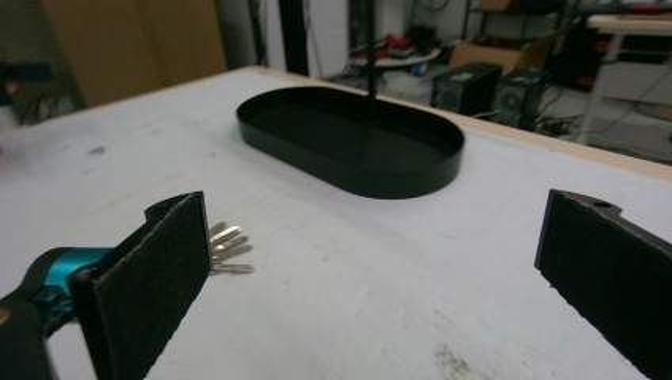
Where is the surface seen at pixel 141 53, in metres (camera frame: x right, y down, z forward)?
(-0.995, -0.702, 1.758)

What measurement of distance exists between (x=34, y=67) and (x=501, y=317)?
0.566 m

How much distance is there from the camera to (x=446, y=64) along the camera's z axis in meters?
3.168

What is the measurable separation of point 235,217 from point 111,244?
3.90 inches

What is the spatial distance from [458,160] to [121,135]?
1.422 ft

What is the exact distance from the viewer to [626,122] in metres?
1.989

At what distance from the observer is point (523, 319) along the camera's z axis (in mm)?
204

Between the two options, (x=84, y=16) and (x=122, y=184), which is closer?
(x=122, y=184)

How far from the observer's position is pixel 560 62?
2456mm

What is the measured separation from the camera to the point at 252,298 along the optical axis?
0.226 metres

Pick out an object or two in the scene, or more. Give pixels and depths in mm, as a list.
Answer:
- keys [225, 246]: 267 mm

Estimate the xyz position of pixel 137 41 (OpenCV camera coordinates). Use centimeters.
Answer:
(-100.2, -74.7, 172.7)

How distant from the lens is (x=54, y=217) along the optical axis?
314 mm

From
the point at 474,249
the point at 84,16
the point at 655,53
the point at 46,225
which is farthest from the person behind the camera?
the point at 84,16

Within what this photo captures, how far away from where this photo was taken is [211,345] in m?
0.199

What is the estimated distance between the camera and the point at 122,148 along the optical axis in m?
0.430

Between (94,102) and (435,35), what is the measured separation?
280.9 cm
